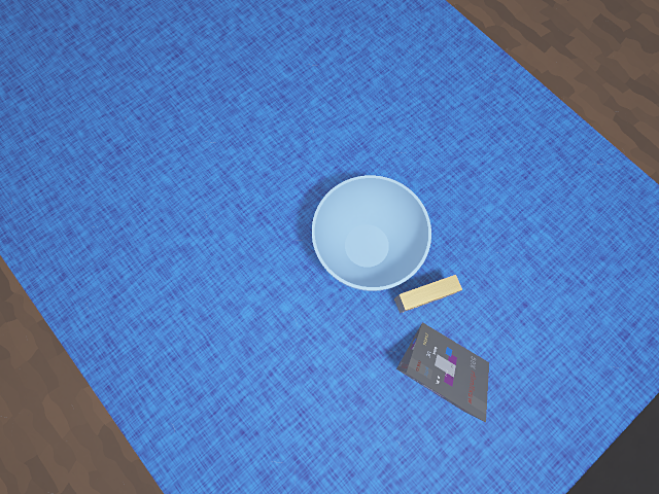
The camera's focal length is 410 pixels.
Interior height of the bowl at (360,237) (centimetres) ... 7.4
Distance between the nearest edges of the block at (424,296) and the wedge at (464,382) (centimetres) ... 2.1
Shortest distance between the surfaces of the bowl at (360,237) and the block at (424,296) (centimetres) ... 1.4
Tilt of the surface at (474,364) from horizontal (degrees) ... 47
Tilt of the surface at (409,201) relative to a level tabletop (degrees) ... 79
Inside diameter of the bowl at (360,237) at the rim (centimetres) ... 13.9
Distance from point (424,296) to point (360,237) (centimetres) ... 12.4
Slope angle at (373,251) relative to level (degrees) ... 0
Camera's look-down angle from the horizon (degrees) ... 76
